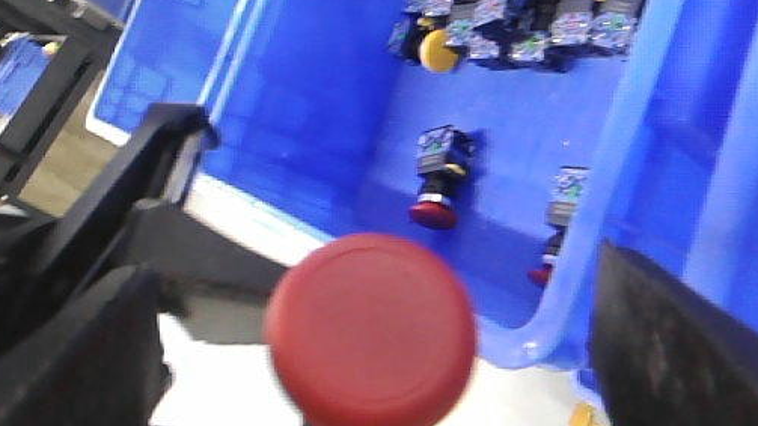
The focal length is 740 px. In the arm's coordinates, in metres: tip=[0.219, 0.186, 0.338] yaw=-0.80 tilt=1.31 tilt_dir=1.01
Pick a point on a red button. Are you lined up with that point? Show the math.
Red button: pixel (369, 325)
Where the gripper would land, going straight down: (460, 362)
Error right in the picture ≈ -0.012 m
Error up in the picture ≈ 0.008 m
Picture right, in the arm's axes = (cos(yaw), sin(yaw)) = (cos(-0.80), sin(-0.80)) = (0.697, -0.717)
Picture up, in the arm's axes = (-sin(yaw), cos(yaw)) = (0.717, 0.697)
Move = error right × picture right + error up × picture up = -0.012 × (0.697, -0.717) + 0.008 × (0.717, 0.697) = (-0.003, 0.014) m
Target = tip + move = (0.219, 0.186) + (-0.003, 0.014) = (0.216, 0.200) m
Length of the move = √((-0.003)² + 0.014²) = 0.014 m
Lined up (within 0.02 m)? 0.014 < 0.02, so yes
